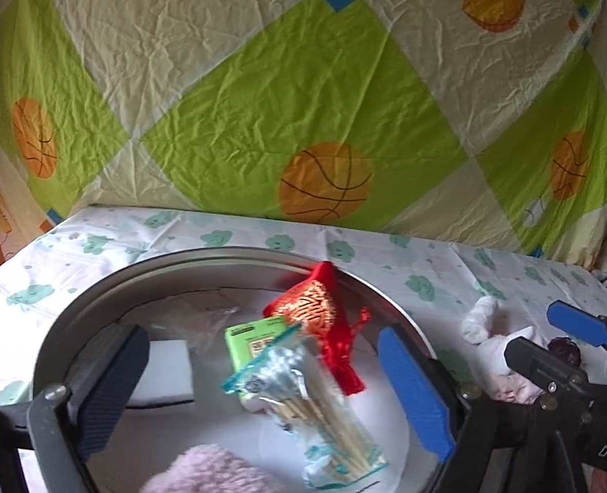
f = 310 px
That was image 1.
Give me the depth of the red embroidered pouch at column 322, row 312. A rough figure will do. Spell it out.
Two hundred forty-one millimetres
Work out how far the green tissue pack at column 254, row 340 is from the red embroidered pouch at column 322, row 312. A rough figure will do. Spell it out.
Fifty-eight millimetres
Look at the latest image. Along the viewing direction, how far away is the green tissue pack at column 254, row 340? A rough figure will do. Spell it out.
Two hundred twenty-four millimetres
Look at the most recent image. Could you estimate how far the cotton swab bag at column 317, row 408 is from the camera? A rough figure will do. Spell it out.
One hundred sixty-six millimetres
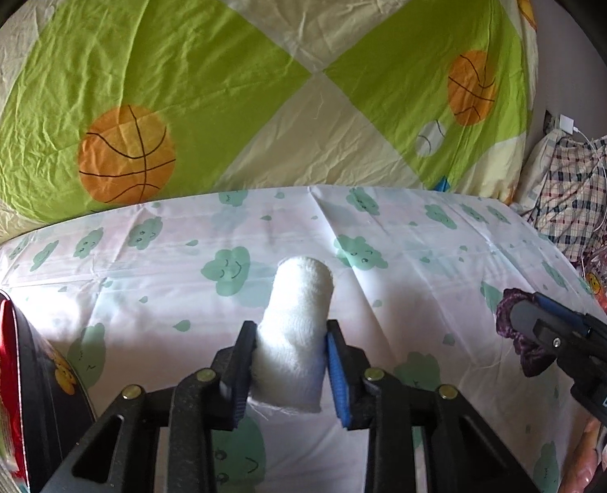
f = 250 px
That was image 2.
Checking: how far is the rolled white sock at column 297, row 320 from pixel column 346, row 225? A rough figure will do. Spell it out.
One hundred ninety-two millimetres
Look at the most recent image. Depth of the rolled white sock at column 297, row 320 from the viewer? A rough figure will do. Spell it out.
One hundred five millimetres
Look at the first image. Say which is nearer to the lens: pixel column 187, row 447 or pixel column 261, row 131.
Pixel column 187, row 447
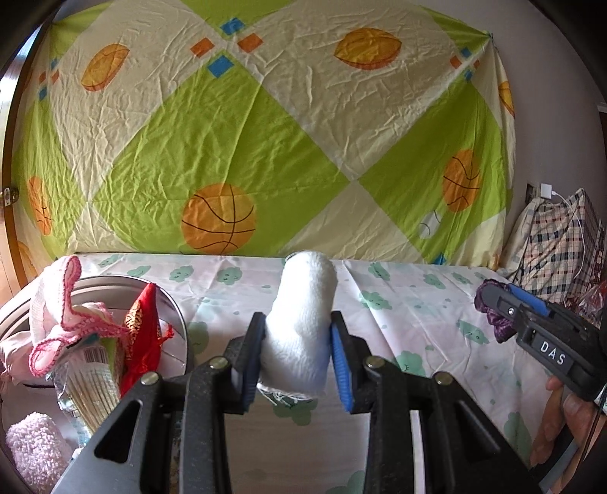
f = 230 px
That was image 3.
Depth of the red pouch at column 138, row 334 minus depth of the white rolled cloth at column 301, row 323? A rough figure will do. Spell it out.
Fifty-one millimetres
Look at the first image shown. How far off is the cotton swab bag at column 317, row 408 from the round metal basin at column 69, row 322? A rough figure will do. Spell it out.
One hundred eighty-five millimetres
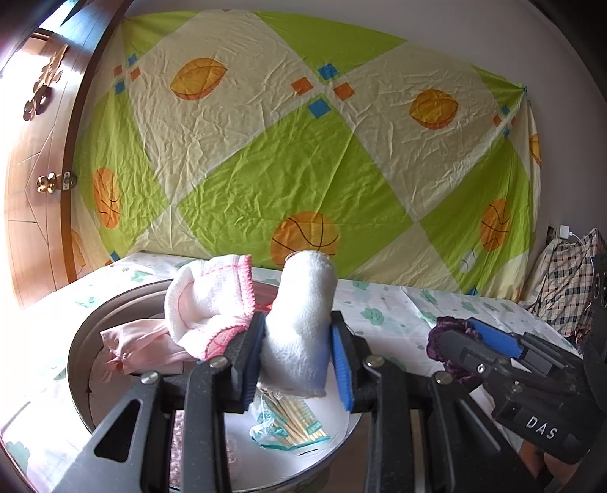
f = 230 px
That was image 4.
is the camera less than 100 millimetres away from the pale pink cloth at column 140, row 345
Nope
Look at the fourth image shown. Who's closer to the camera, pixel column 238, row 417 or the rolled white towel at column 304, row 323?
The rolled white towel at column 304, row 323
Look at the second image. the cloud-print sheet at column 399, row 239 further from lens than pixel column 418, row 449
Yep
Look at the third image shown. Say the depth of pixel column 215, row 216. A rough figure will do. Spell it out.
Four hundred one millimetres
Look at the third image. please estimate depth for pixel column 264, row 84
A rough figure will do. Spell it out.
Three hundred eleven millimetres
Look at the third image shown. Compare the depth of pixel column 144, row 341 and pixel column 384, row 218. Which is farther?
Pixel column 384, row 218
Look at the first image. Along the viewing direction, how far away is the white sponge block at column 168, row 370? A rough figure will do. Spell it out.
One hundred eighty-seven millimetres
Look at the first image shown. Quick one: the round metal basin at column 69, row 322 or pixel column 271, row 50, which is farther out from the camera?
Pixel column 271, row 50
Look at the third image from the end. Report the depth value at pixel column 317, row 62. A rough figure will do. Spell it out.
Two hundred forty-one millimetres
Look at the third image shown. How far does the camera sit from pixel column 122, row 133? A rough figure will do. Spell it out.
Three hundred one millimetres
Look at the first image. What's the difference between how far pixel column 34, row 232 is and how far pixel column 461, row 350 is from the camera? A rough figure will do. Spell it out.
Two hundred thirty-four millimetres
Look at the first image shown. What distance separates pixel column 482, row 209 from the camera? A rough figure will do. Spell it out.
Five hundred twenty-six millimetres
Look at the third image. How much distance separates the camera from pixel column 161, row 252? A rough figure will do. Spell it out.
Four hundred twenty-nine millimetres
